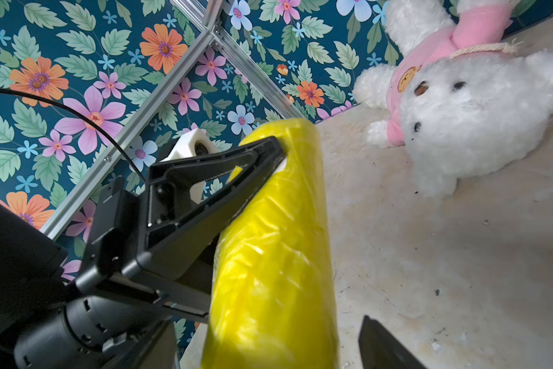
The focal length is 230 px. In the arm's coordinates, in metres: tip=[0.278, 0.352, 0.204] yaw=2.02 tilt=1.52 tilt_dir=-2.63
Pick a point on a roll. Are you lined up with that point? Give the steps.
Roll: pixel (273, 267)
Spot straight below the gripper: below the picture
Gap right in the picture ≈ 0.017 m
Gap up in the picture ≈ 0.012 m
Picture right, in the arm's axes = (cos(yaw), sin(yaw)) = (cos(2.02), sin(2.02)) = (-0.434, 0.901)
Picture up, in the arm's axes = (-sin(yaw), cos(yaw)) = (-0.901, -0.434)
Move = gap right * picture right + gap up * picture up = 0.017 * (-0.434, 0.901) + 0.012 * (-0.901, -0.434) = (-0.018, 0.010) m
Target = tip + move = (0.278, 0.352) + (-0.018, 0.010) = (0.260, 0.362) m
Distance to move = sqrt((-0.018)^2 + 0.010^2) = 0.021 m
Lined up (within 0.02 m)? 0.021 >= 0.02, so no
